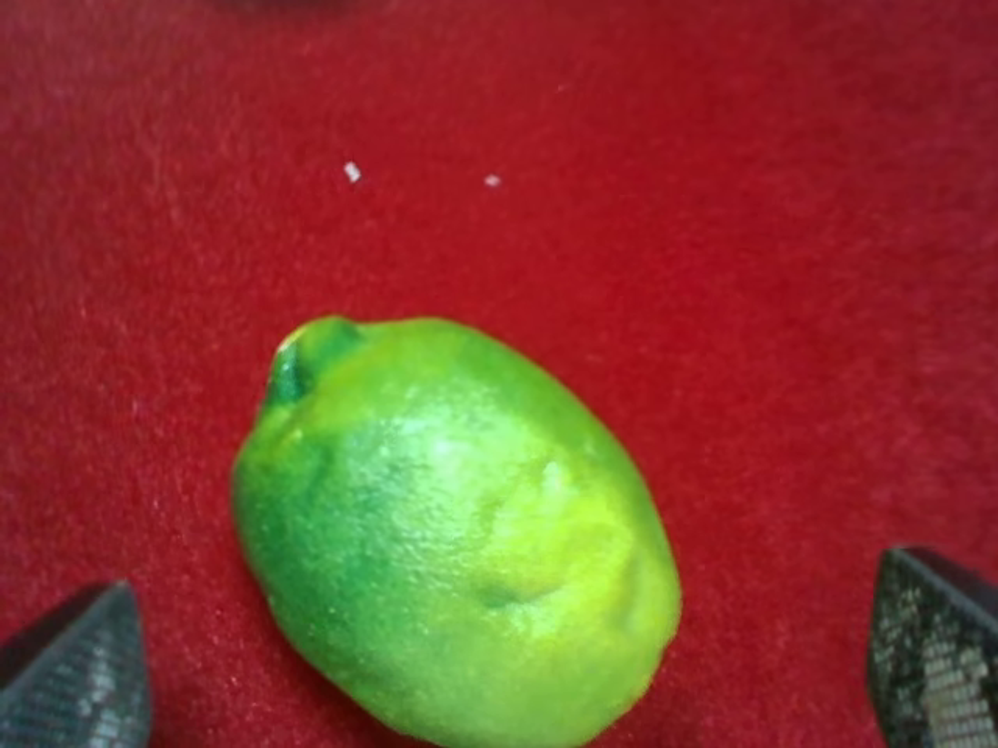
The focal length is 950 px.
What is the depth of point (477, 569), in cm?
13.3
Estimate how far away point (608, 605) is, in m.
0.142
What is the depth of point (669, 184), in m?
0.198
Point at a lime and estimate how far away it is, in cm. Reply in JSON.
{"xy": [454, 532], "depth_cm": 13.3}
